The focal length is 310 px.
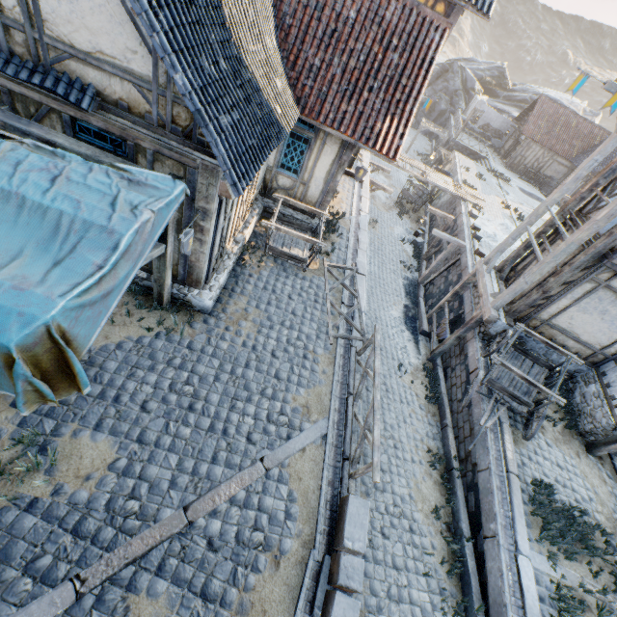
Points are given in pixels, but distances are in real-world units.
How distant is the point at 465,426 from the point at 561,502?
258 cm

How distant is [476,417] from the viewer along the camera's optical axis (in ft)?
28.3

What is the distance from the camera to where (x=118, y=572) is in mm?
4184

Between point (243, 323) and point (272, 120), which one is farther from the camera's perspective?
point (243, 323)

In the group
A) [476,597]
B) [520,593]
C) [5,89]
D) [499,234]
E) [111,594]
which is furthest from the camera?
[499,234]

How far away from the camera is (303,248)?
1016 centimetres

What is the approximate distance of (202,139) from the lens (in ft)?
16.4

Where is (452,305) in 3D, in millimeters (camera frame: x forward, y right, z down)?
(13555, 6333, -148)

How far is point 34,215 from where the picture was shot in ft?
11.9

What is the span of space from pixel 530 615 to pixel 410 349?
8160 mm

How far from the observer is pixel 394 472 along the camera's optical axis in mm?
8117

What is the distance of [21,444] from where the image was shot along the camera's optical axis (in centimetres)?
466

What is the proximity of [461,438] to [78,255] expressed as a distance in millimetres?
10173

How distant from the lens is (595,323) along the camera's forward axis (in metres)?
9.27

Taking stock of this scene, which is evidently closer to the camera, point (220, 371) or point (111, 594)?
point (111, 594)

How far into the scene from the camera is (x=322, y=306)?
8930mm

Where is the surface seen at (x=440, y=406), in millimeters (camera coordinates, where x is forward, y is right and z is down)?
(10625, 4532, 3370)

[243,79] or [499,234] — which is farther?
[499,234]

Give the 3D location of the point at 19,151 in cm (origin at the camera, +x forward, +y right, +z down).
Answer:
(410, -384, -208)

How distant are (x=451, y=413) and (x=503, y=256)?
10244 millimetres

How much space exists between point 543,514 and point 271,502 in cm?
622

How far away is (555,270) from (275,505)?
10.4 meters

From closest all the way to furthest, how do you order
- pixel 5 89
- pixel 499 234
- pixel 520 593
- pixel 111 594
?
pixel 111 594, pixel 5 89, pixel 520 593, pixel 499 234
